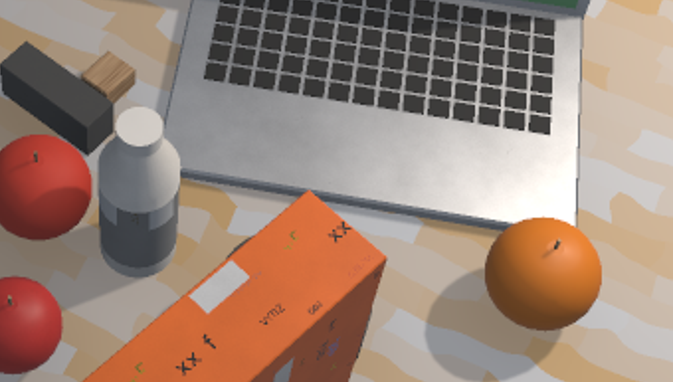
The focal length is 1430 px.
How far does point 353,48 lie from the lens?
3.647 feet

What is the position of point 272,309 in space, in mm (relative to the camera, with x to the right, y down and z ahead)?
(-31, 58, 699)

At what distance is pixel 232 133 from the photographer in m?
1.057

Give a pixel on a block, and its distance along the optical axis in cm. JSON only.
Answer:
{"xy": [58, 97], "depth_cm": 102.4}

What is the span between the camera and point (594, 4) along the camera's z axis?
3.873ft

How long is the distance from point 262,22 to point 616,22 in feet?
0.941

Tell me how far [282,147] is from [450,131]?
12.8 cm

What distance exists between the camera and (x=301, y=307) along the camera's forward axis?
0.701 metres

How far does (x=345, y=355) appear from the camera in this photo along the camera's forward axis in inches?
31.37

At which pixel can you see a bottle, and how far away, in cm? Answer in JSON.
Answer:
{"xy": [139, 194], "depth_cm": 90.7}

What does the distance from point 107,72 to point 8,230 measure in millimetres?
156

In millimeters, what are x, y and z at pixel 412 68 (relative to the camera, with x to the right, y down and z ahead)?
(58, -94, 1108)

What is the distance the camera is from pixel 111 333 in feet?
3.190

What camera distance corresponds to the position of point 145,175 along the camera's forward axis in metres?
0.900

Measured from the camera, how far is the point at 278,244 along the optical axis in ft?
2.357
